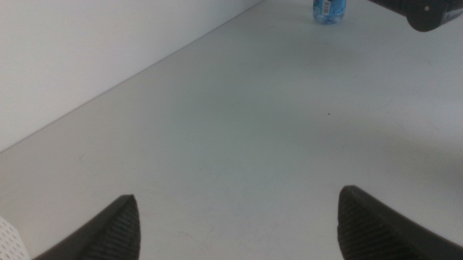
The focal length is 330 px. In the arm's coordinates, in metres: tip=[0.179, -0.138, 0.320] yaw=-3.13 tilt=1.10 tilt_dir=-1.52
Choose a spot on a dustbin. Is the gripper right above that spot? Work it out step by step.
Dustbin: pixel (7, 244)
Where the gripper would land: below the picture
Error right in the picture ~ -0.325 m
Error up in the picture ~ 0.122 m
Picture right, in the arm's axes = (cos(yaw), sin(yaw)) = (cos(-3.13), sin(-3.13)) = (-1.000, -0.012)
Picture up, in the arm's axes = (-sin(yaw), cos(yaw)) = (0.012, -1.000)
Move = error right * picture right + error up * picture up = -0.325 * (-1.000, -0.012) + 0.122 * (0.012, -1.000) = (0.326, -0.118) m
New position = tip + move = (0.179, -0.138) + (0.326, -0.118) = (0.505, -0.256) m
Distance to move = sqrt(0.326**2 + (-0.118)**2) = 0.347 m
Lined up (within 0.02 m)? 0.347 >= 0.02, so no
